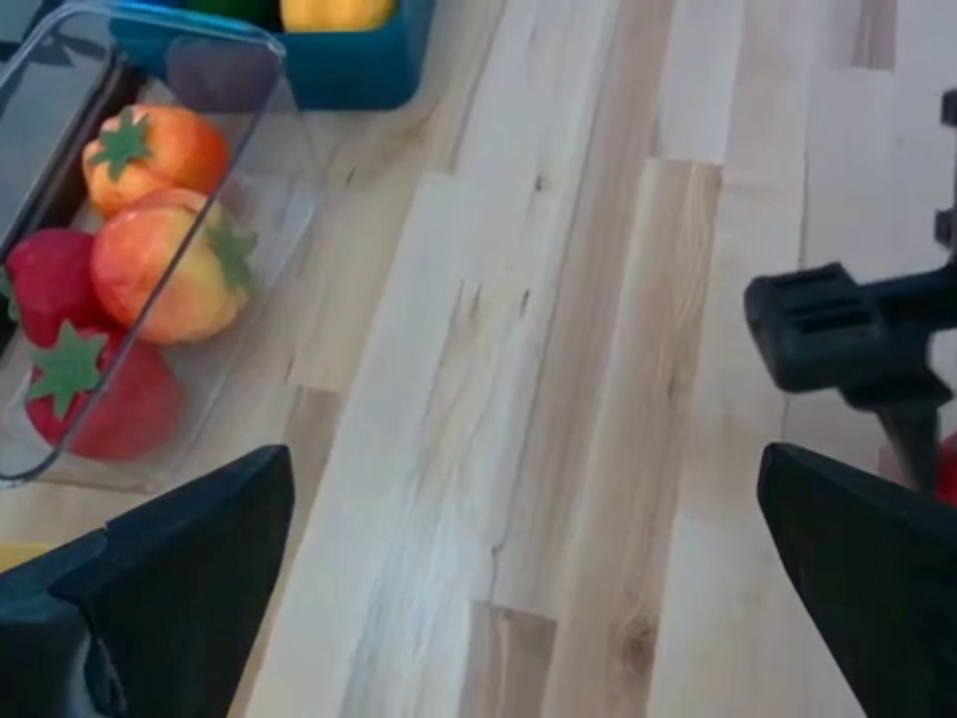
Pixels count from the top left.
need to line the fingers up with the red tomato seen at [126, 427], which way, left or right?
left
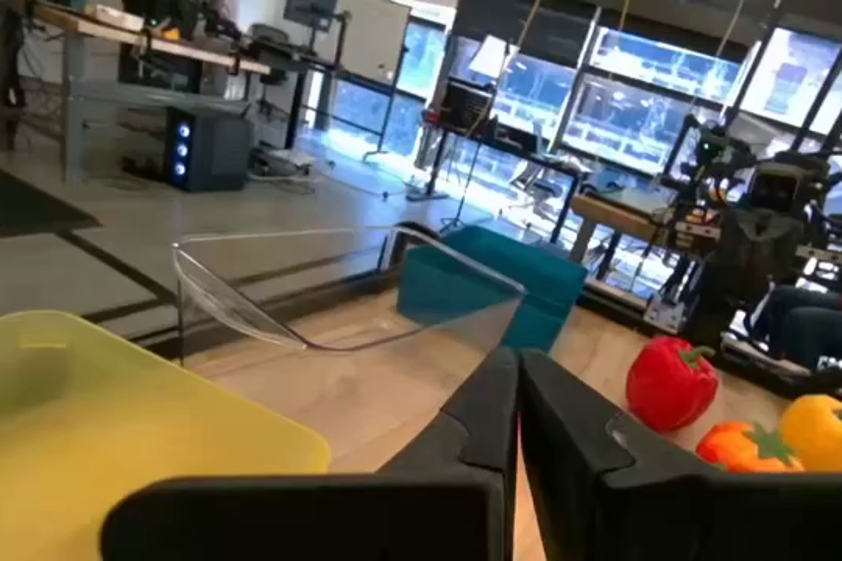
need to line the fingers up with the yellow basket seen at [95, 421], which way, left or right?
left
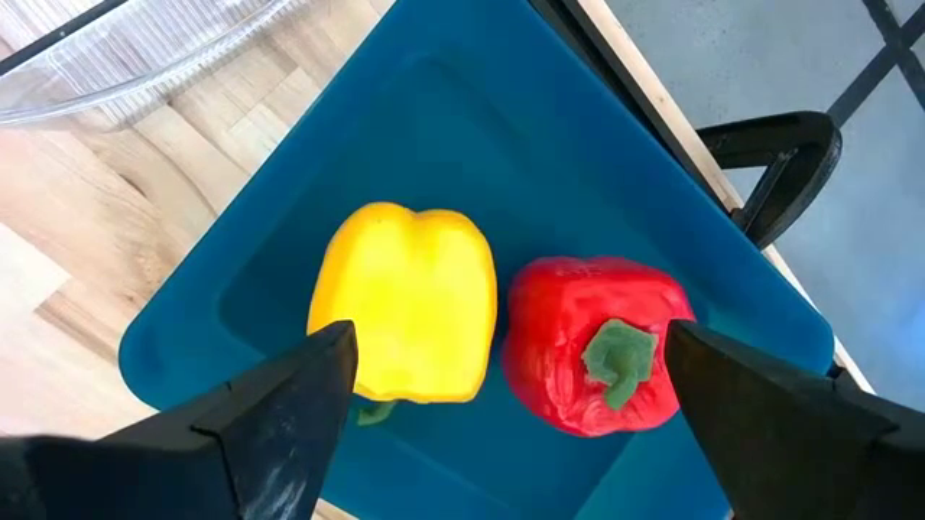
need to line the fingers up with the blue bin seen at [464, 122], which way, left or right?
left
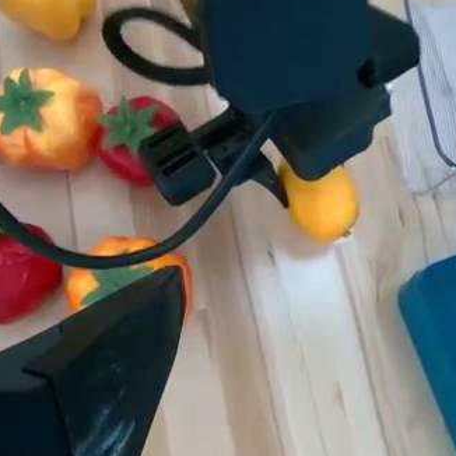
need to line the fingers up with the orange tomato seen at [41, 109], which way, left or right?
left
